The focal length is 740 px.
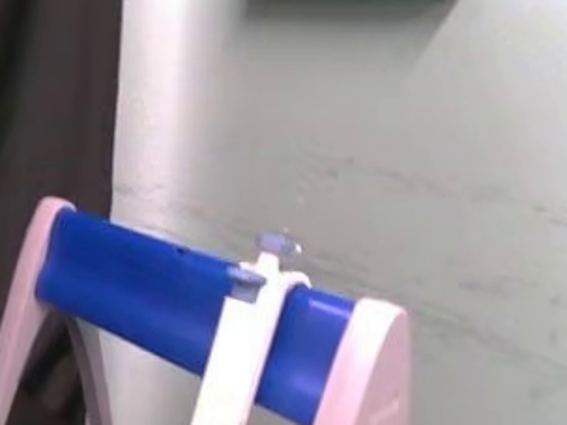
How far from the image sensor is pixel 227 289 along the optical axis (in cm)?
43.1

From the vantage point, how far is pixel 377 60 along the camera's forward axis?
2.782 ft

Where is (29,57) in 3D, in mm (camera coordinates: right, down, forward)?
(-305, -187, 870)

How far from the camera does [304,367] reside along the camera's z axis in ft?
1.28

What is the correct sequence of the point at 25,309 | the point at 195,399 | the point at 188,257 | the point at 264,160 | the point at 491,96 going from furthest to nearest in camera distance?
the point at 195,399 → the point at 264,160 → the point at 491,96 → the point at 25,309 → the point at 188,257

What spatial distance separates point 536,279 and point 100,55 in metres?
0.57

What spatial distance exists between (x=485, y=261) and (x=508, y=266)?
0.92 inches

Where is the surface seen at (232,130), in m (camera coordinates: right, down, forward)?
(-0.068, -0.106, 0.985)

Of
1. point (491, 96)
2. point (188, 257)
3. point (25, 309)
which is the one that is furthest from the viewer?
point (491, 96)

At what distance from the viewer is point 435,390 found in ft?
2.69

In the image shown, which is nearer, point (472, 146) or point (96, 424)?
point (96, 424)

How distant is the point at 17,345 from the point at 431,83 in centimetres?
50.4

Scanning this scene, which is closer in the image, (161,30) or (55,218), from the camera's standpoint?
(55,218)

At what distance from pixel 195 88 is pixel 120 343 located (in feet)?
1.41

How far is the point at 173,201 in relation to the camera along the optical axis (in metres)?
1.06

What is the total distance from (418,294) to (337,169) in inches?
6.77

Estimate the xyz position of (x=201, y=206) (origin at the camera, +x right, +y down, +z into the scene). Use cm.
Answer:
(-11.6, -0.7, 102.9)

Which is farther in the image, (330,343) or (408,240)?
(408,240)

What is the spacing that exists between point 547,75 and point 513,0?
7.9 centimetres

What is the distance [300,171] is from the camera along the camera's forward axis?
0.92 m

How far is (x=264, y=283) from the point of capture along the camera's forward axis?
38.4cm

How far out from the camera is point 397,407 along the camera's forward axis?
398 mm

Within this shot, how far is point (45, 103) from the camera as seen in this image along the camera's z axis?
2.959 feet
